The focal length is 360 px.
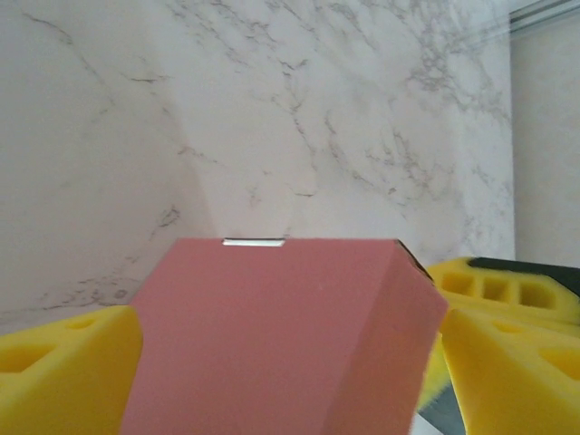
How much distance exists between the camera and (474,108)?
0.508 meters

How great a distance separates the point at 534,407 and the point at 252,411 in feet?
0.199

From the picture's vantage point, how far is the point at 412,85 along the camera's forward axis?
37.9 centimetres

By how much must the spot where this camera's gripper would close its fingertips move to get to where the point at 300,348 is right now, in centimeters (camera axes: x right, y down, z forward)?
(0.2, 0.5, -0.3)

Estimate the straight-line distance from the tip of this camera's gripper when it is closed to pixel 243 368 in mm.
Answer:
19

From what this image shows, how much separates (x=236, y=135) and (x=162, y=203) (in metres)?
0.064

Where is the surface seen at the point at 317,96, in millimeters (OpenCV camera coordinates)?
(22, -92, 272)

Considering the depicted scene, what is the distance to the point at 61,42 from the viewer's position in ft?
0.509

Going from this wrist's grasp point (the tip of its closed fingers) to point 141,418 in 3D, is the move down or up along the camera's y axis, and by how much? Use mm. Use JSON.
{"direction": "down", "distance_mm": 31}

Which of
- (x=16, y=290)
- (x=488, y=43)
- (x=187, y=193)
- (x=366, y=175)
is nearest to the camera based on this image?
(x=16, y=290)

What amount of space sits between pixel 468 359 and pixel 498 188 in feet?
1.895

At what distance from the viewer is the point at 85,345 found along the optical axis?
0.072 meters

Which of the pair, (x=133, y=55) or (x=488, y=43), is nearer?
(x=133, y=55)

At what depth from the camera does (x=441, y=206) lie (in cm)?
42.0

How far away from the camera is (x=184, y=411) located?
10.1cm

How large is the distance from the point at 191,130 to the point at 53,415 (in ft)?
0.521

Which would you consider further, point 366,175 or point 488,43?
point 488,43

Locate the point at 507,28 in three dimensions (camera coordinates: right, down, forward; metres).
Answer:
(0.395, -0.339, 0.635)

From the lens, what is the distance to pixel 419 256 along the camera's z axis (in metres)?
0.376

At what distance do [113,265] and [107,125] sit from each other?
0.066 metres

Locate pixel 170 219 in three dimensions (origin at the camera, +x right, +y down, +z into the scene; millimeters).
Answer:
(-63, 2, 188)

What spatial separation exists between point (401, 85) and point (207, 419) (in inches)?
13.95

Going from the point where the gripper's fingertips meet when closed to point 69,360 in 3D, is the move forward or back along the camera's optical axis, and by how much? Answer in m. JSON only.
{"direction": "back", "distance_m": 0.028}

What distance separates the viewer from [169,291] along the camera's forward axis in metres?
0.154

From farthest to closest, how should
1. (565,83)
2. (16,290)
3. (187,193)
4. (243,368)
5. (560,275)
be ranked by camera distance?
(565,83) > (187,193) > (16,290) > (560,275) > (243,368)

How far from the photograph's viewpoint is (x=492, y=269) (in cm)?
12.8

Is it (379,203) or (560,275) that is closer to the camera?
(560,275)
